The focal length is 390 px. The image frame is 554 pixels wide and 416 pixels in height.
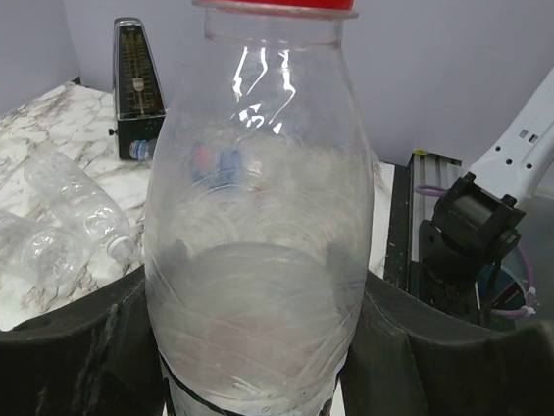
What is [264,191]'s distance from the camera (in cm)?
7.5

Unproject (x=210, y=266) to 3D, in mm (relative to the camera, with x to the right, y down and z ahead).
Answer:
(-14, 12, 78)

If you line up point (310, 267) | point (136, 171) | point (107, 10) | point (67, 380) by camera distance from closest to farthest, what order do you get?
1. point (67, 380)
2. point (310, 267)
3. point (136, 171)
4. point (107, 10)

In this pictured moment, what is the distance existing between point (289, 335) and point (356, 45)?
663mm

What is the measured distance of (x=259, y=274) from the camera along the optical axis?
7.7 centimetres

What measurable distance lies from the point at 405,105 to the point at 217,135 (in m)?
0.688

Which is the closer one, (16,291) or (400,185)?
(16,291)

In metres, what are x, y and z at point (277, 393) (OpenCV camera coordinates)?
(0.000, 0.041, 0.085)

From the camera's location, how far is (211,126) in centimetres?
7.6

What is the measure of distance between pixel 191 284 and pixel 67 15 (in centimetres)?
91.0

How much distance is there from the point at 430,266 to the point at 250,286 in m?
0.480

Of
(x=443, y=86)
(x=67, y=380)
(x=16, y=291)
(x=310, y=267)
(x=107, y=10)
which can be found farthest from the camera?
(x=107, y=10)

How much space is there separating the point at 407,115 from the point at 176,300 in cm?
70.3

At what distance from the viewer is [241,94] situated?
0.074 metres

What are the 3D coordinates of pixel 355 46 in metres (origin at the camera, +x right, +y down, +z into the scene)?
(0.135, -0.277, 0.657)

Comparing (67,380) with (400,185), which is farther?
(400,185)

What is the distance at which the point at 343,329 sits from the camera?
90 mm

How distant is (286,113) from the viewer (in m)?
0.075

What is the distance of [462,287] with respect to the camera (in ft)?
1.603

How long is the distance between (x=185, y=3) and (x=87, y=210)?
0.449 meters

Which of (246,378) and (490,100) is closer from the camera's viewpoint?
(246,378)

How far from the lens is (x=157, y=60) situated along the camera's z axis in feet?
2.563

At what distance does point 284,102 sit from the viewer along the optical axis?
75 millimetres
